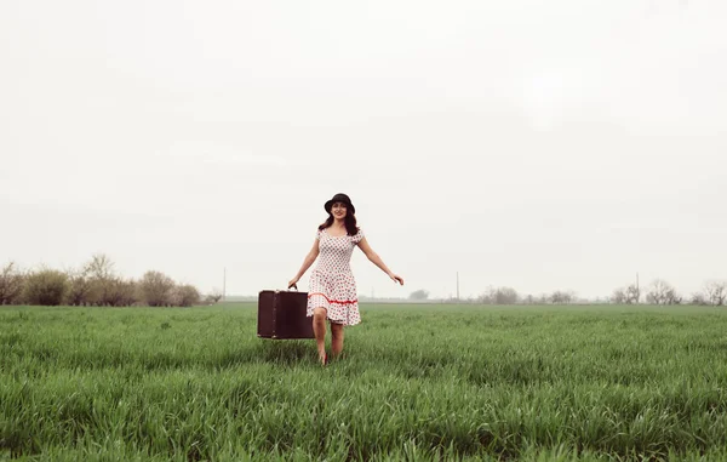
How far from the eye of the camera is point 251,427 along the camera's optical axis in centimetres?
315

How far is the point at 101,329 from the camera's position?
383 inches

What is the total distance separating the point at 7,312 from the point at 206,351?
12391 mm

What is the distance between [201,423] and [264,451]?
0.68 m

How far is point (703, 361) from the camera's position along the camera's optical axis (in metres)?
5.90

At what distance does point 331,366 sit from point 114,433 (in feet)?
9.32

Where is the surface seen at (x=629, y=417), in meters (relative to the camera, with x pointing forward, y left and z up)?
(3.49, -2.05, -1.44)

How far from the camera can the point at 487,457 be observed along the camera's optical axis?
2639 millimetres

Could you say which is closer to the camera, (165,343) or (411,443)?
(411,443)

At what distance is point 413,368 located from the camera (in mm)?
5406

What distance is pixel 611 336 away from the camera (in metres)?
9.77

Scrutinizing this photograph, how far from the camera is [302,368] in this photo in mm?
5332

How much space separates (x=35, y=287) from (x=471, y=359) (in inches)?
1568

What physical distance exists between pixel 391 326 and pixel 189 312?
434 inches

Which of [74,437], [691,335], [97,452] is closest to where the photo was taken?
[97,452]

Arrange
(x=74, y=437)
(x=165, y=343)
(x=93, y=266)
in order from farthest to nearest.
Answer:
(x=93, y=266), (x=165, y=343), (x=74, y=437)

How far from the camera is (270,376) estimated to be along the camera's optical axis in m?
4.44

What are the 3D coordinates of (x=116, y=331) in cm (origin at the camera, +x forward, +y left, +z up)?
(906, 493, -201)

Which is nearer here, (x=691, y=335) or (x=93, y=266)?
(x=691, y=335)

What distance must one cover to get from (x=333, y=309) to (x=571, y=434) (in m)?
3.59

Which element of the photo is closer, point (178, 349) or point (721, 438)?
point (721, 438)

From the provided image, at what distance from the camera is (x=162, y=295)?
49.0 m

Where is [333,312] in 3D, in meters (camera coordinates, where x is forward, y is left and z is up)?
(6.12, 0.40, -1.10)
